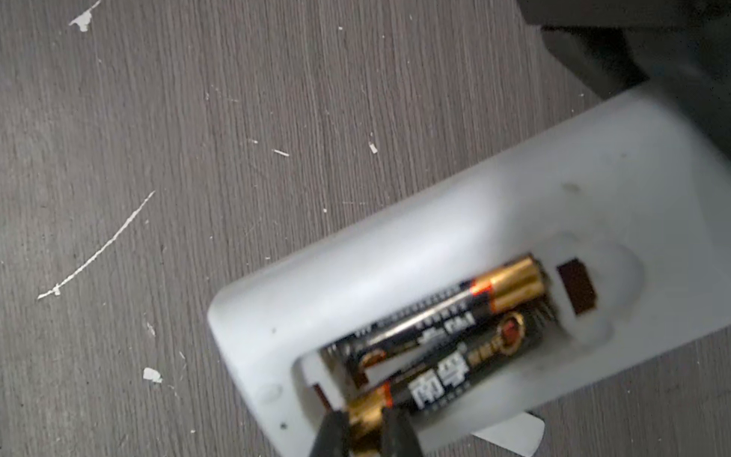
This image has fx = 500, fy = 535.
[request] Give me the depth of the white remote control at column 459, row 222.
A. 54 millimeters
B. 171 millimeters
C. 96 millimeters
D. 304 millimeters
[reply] C.
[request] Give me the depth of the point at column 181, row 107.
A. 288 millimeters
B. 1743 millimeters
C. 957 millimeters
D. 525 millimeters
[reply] A.
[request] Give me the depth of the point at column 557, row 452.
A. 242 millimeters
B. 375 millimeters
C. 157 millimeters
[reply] B.
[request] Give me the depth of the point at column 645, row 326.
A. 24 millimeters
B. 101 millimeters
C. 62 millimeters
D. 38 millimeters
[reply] B.
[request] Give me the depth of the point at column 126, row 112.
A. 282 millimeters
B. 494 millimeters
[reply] A.
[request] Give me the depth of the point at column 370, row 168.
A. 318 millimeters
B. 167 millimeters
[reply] A.
